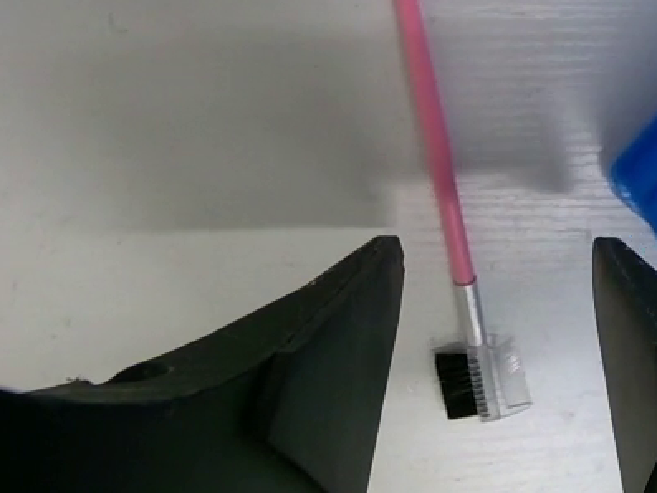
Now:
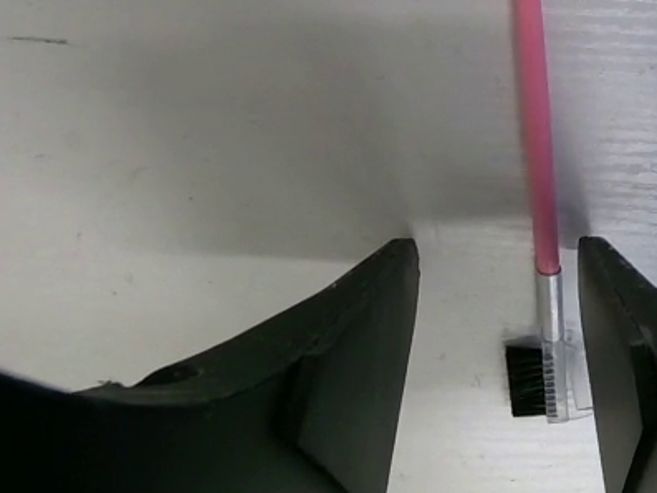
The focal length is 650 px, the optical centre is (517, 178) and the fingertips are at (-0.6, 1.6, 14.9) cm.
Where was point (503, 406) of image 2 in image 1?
[439, 409]
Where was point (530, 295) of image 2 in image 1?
[451, 304]
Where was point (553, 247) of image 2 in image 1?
[466, 258]
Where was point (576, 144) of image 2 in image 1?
[477, 163]
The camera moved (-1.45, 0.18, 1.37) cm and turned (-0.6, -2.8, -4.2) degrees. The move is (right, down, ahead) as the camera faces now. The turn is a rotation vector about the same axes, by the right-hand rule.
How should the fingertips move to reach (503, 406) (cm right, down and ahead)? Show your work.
In image 1: (439, 409)
Lens distortion: small
Corrected for the turn = (439, 409) rotated by (0.6, 2.8, 4.2) degrees = (455, 395)
Parallax in x = 455 − 503 = -48 px
Pixels from centre = 455 − 517 = -62 px
Depth = (focal length × move right − pixels from centre × move ahead) ÷ parallax = (650 × (-1.45) − (-62) × 1.37) ÷ (-48) = (-942.5 − (-84.94)) ÷ (-48) = -857.56 ÷ (-48) = 17.9 cm
Right of the camera = (x − centre x) × depth ÷ focal length = (503 − 517) × 17.9 ÷ 650 = -0.4 cm
Down from the camera = (y − centre y) × depth ÷ focal length = (406 − 178) × 17.9 ÷ 650 = 6.3 cm
Offset = (right, down, depth) − fingertips = (-0.4, 6.3, 17.9) − (-0.6, 1.6, 14.9) = (0.2, 4.7, 3.0) cm
If I closed now, would that point be between the fingertips? no
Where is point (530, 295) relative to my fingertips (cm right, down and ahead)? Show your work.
In image 1: (451, 304)
Lens distortion: small
Corrected for the turn = (451, 304) rotated by (0.6, 2.8, 4.2) degrees = (474, 292)
Parallax in x = 474 − 530 = -56 px
Pixels from centre = 474 − 517 = -43 px
Depth = (focal length × move right − pixels from centre × move ahead) ÷ parallax = (650 × (-1.45) − (-43) × 1.37) ÷ (-56) = (-942.5 − (-58.91)) ÷ (-56) = -883.59 ÷ (-56) = 15.8 cm
Right of the camera = (x − centre x) × depth ÷ focal length = (530 − 517) × 15.8 ÷ 650 = 0.3 cm
Down from the camera = (y − centre y) × depth ÷ focal length = (295 − 178) × 15.8 ÷ 650 = 2.8 cm
Offset = (right, down, depth) − fingertips = (0.3, 2.8, 15.8) − (-0.6, 1.6, 14.9) = (0.9, 1.2, 0.9) cm
If I closed now, would that point be between the fingertips? maybe
